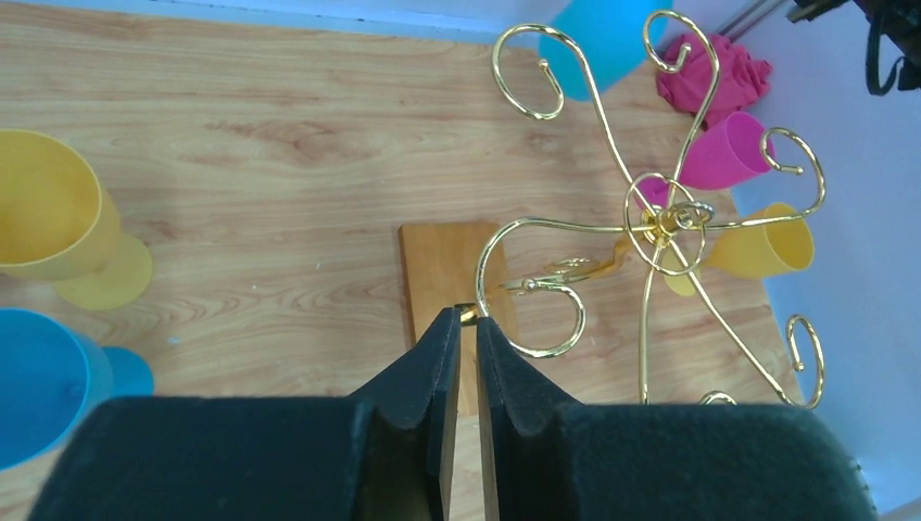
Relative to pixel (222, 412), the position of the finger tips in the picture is higher.
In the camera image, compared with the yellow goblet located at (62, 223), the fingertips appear lower.
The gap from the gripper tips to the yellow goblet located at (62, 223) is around 14.2 inches.
